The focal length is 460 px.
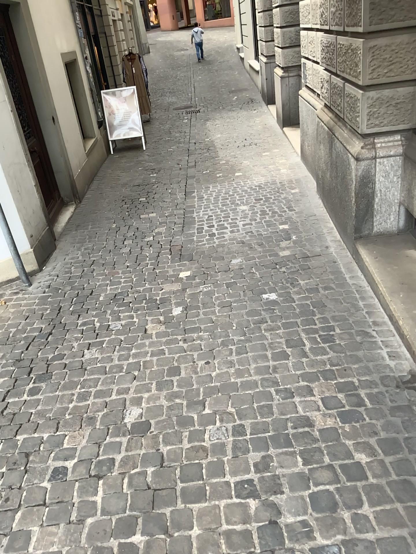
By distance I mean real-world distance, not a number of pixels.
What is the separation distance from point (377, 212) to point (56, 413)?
8.44 feet

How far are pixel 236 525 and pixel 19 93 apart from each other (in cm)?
425

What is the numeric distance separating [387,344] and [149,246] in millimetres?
2491

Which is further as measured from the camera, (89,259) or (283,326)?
(89,259)

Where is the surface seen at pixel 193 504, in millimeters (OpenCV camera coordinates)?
(-54, 898, 1773)

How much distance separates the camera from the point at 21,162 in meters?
3.99

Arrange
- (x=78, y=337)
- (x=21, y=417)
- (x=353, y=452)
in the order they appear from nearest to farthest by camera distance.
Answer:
(x=353, y=452) → (x=21, y=417) → (x=78, y=337)

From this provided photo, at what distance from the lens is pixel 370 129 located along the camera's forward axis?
3186mm

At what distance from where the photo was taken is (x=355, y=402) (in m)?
2.16

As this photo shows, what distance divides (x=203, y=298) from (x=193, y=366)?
31.5 inches

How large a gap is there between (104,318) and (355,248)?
78.3 inches

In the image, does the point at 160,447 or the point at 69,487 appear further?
the point at 160,447

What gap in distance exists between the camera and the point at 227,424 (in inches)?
84.2

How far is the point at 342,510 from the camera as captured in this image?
167 cm

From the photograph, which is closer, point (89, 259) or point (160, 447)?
point (160, 447)

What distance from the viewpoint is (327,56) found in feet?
11.5

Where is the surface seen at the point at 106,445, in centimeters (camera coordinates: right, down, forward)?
(-46, 80, 210)

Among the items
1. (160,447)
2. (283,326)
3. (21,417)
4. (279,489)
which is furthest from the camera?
(283,326)

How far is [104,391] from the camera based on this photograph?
2480 millimetres

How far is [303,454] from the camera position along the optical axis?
1919 mm

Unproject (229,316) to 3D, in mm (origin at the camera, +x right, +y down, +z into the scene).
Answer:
(150, 297, 3041)

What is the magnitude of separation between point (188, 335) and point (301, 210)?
94.7 inches

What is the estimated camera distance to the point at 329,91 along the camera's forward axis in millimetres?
3650
